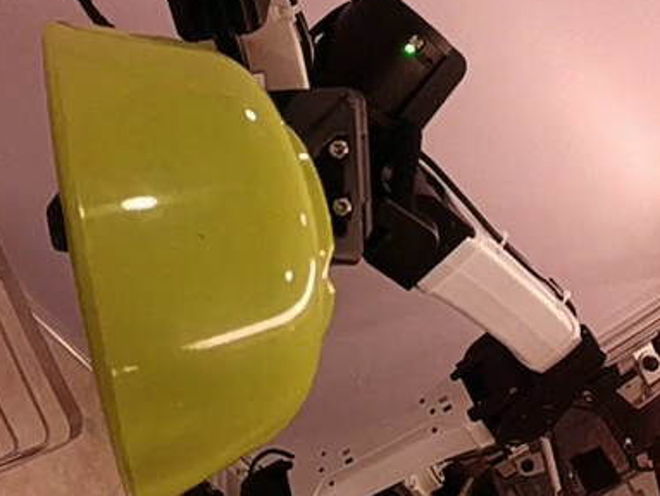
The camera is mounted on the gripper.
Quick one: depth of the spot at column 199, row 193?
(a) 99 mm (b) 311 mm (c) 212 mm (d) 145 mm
(a)
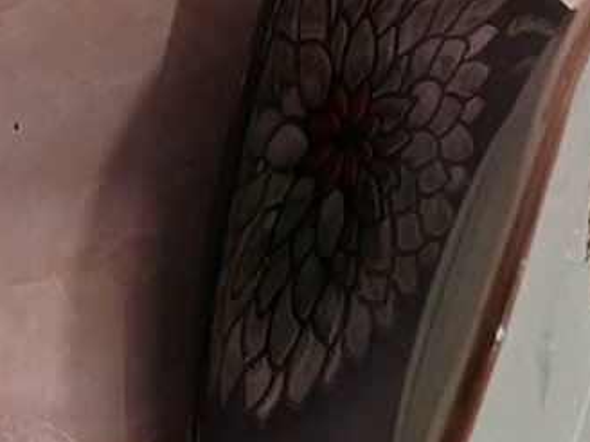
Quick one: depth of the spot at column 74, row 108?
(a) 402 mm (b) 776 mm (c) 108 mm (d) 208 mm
(c)
